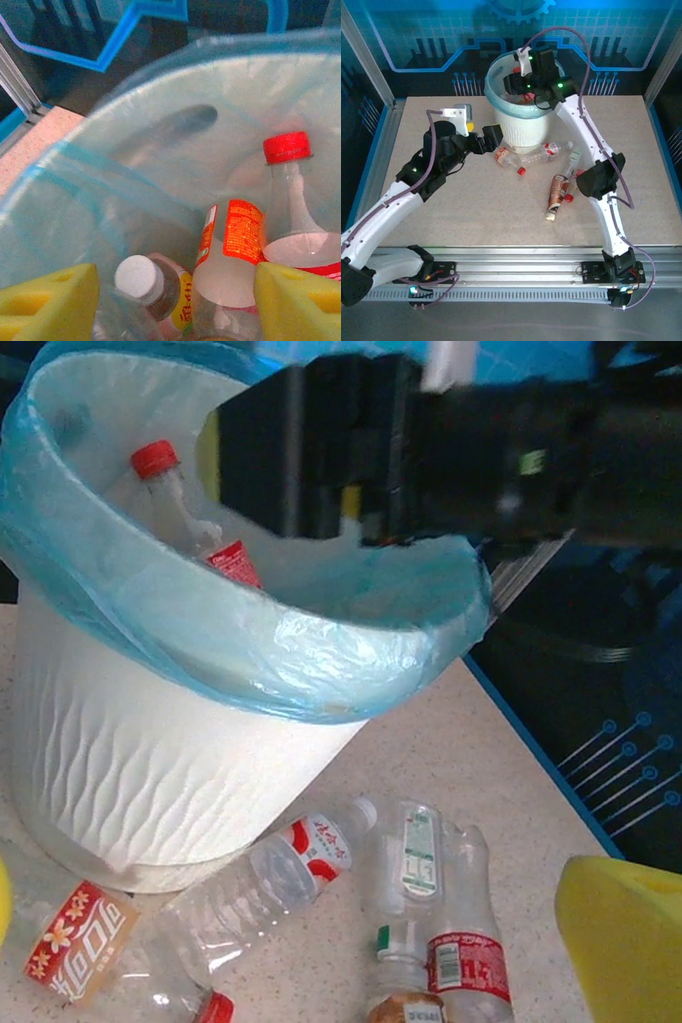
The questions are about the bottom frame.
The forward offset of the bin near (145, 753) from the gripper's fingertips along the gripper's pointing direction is 17 centimeters.
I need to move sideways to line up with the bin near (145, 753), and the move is 7 centimeters to the left.
